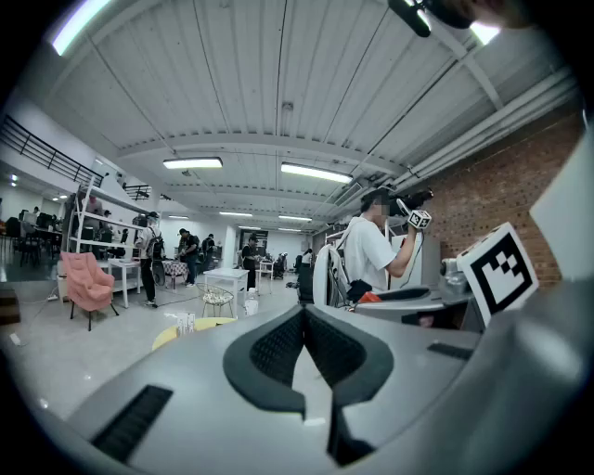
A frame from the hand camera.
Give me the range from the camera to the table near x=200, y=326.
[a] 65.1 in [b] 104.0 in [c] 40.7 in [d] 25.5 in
[d] 25.5 in

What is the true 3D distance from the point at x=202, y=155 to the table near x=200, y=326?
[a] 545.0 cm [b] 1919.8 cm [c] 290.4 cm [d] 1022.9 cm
[c] 290.4 cm

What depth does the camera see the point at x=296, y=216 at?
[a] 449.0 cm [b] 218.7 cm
[a] 449.0 cm

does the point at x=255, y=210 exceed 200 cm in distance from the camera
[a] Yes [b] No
[a] Yes

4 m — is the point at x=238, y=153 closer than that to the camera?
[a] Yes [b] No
[a] Yes

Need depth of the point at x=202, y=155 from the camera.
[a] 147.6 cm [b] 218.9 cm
[b] 218.9 cm

